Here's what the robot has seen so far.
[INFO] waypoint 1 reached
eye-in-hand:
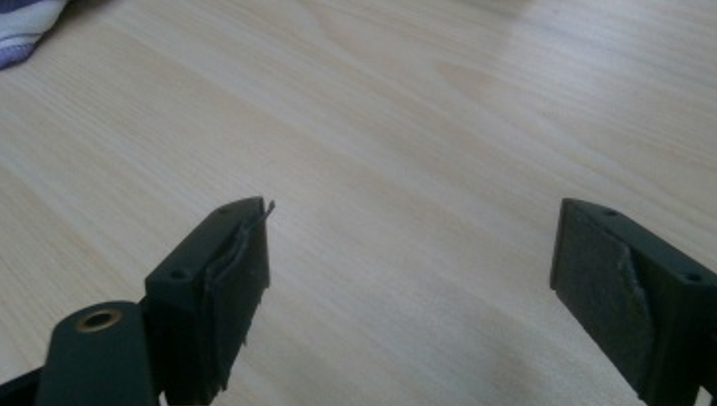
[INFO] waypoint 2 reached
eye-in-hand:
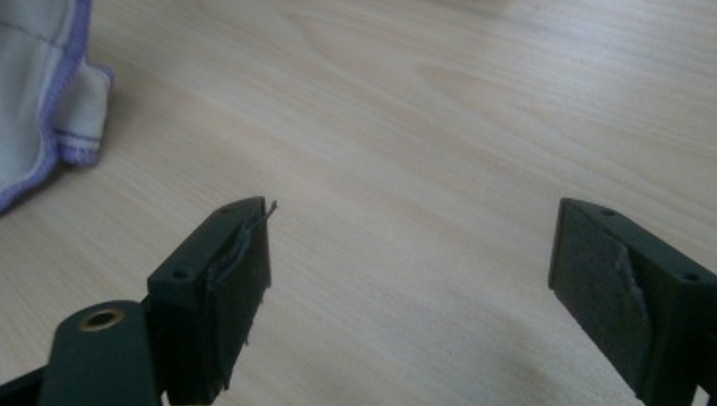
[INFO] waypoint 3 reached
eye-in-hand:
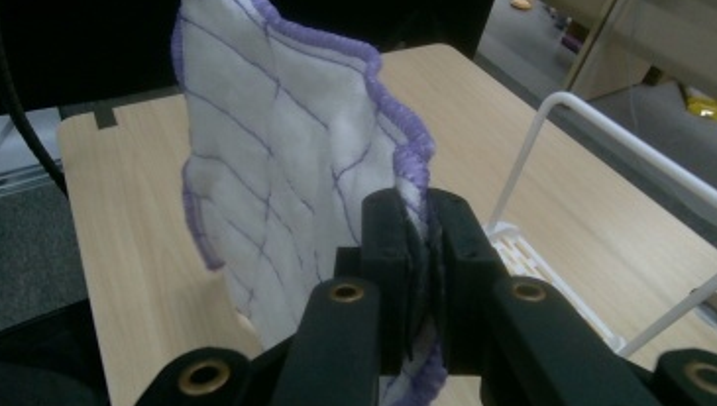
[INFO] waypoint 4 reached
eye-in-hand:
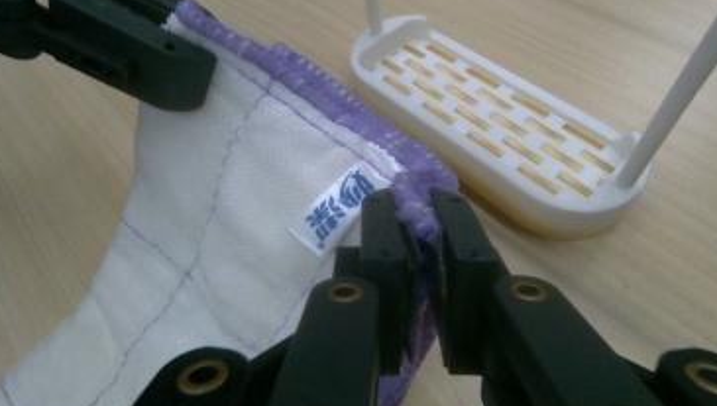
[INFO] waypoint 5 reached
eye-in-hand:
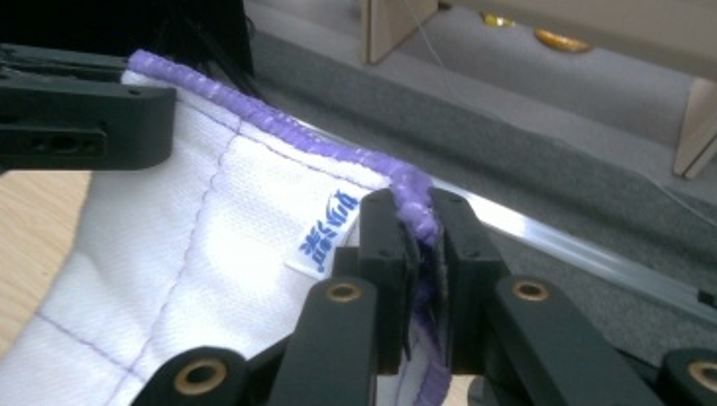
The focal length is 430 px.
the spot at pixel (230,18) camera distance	51.7 in.
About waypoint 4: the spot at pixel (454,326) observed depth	3.0 in.
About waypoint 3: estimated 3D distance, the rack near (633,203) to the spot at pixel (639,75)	71.2 in.
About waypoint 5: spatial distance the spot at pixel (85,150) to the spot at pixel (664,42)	57.2 in.
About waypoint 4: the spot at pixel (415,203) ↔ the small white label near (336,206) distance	0.8 in.
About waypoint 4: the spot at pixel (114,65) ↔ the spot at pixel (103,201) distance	6.0 in.
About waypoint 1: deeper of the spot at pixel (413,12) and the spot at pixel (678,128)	The spot at pixel (413,12).
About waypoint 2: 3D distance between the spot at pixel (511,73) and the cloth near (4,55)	7.8 in.
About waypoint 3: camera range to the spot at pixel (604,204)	19.7 in.
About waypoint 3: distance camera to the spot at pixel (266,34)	6.4 in.
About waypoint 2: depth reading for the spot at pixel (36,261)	6.4 in.
